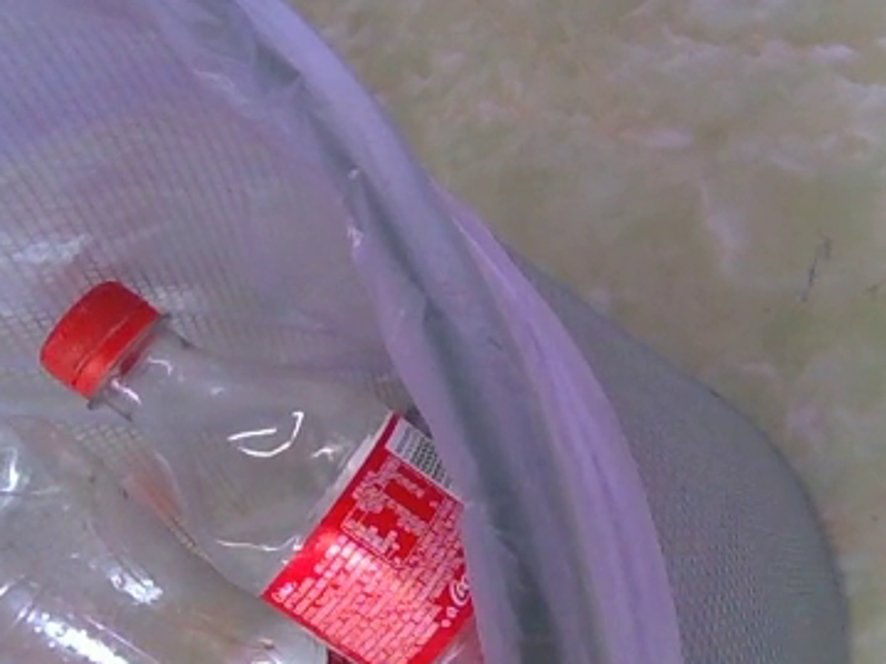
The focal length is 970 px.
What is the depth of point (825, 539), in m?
0.340
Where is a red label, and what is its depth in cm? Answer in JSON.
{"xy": [373, 581], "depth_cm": 24.6}
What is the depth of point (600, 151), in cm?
40.3
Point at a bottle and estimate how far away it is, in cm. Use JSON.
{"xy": [319, 507], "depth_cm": 25.5}
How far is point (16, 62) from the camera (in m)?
0.177
